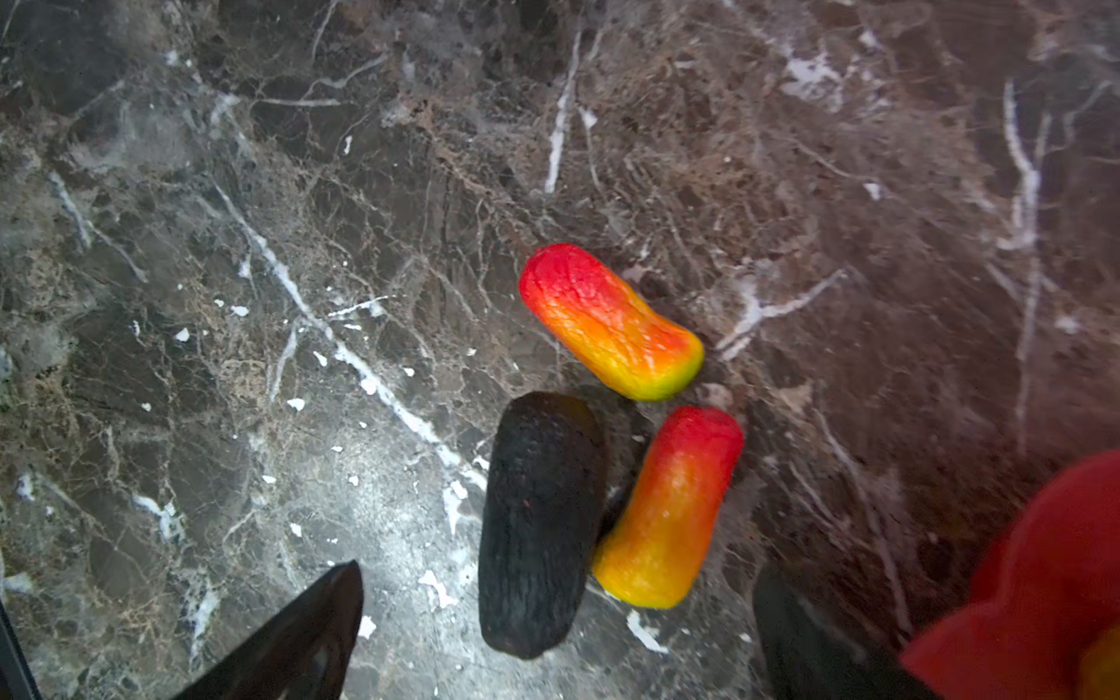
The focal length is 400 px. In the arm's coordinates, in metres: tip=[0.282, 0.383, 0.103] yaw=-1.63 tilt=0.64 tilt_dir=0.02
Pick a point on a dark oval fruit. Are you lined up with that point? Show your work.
Dark oval fruit: pixel (546, 487)
Where the gripper would land, going straight down: (558, 535)
Error right in the image ≈ -0.005 m
Error up in the image ≈ 0.015 m
Image right, in the arm's axes = (cos(yaw), sin(yaw)) = (cos(-1.63), sin(-1.63)) = (-0.059, -0.998)
Image up, in the arm's axes = (-sin(yaw), cos(yaw)) = (0.998, -0.059)
Move = error right × image right + error up × image up = -0.005 × (-0.059, -0.998) + 0.015 × (0.998, -0.059) = (0.015, 0.004) m
Target = tip + move = (0.282, 0.383) + (0.015, 0.004) = (0.297, 0.387) m
Distance to move = √(0.015² + 0.004²) = 0.016 m
Lined up (within 0.02 m)? 0.016 < 0.02, so yes
